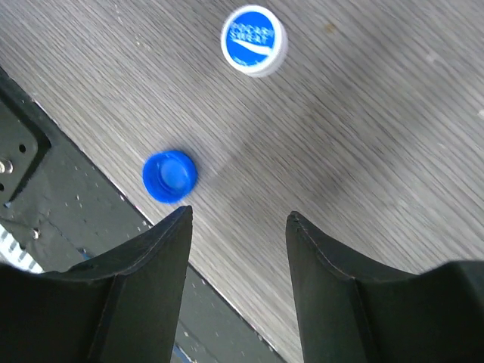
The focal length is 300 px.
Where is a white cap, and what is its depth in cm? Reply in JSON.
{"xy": [254, 37], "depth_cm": 13.6}
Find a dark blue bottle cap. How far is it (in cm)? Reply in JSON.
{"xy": [170, 174], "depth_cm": 17.8}
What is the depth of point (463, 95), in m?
0.132
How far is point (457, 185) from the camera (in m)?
0.141
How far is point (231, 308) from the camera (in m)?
0.193
